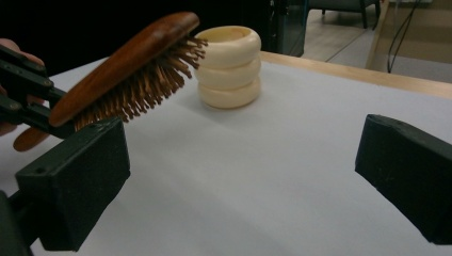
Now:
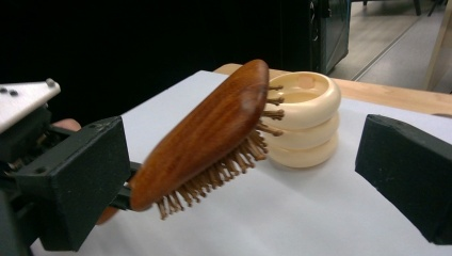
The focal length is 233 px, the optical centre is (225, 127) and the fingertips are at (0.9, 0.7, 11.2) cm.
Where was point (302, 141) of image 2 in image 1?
[225, 80]
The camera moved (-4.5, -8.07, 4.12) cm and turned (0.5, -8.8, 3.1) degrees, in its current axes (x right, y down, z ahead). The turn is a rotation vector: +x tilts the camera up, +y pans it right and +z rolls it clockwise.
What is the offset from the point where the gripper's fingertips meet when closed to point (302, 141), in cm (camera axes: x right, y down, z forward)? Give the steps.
Match in image 1: (225, 80)
Lens distortion: small
With the camera's turn undone = (225, 80) rotated by (-0.5, 8.8, -3.1) degrees = (258, 81)
Disparity in y = 81 - 141 = -60 px
Pixels from centre = 81 - 127 = -46 px
Depth = (focal length * move down - pixels from centre * move ahead) / disparity = (233 * (-8.07) - (-46) * 4.12) / (-60) = (-1880.31 - (-189.52)) / (-60) = -1690.79 / (-60) = 28.2 cm
Right of the camera = (x - centre x) * depth / focal length = (302 - 225) * 28.2 / 233 = 9.3 cm
Down from the camera = (y - centre y) * depth / focal length = (141 - 127) * 28.2 / 233 = 1.7 cm
Offset = (right, down, depth) - fingertips = (9.3, 1.7, 28.2) - (0.9, 0.7, 11.2) = (8.4, 1.0, 17.0) cm
Between the fingers? no
